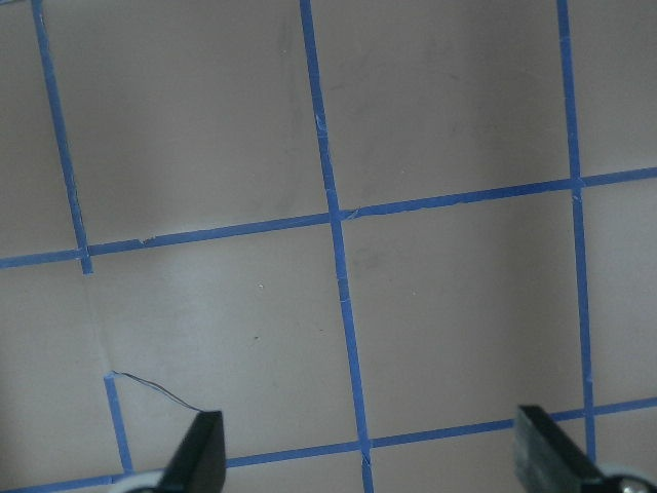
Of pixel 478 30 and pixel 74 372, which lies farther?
pixel 74 372

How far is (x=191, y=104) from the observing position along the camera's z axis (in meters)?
0.445

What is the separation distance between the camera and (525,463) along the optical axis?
13.6 centimetres

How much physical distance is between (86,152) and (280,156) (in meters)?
0.182

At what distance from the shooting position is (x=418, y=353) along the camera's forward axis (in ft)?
1.594

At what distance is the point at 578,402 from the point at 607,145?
263 millimetres

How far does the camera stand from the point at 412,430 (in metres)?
0.497

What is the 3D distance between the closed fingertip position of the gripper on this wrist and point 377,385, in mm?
342

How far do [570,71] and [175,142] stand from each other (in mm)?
379

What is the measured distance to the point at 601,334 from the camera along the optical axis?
48.8 cm

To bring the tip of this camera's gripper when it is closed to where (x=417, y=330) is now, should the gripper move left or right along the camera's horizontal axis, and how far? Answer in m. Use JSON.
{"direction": "right", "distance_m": 0.076}

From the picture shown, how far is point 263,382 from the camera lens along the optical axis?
1.594 feet

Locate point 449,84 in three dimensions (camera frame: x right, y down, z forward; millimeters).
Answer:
(111, -152, 449)

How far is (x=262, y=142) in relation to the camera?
1.483 feet

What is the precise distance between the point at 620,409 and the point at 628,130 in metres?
0.286

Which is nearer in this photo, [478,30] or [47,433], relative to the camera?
[478,30]

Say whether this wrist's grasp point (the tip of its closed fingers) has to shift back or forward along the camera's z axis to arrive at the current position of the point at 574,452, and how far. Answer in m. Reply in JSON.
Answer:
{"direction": "back", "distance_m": 0.044}

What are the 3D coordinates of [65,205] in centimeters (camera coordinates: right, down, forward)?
(-25.3, -3.9, 45.5)

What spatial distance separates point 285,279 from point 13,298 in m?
0.267

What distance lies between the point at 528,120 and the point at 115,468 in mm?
543

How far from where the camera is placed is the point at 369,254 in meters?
0.470

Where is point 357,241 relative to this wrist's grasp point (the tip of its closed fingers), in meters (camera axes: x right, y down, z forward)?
(0.015, -0.062, 0.308)

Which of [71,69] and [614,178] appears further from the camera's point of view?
[614,178]

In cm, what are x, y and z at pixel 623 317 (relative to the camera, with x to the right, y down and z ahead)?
(29.9, 7.3, 48.6)

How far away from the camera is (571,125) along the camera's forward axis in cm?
45.7
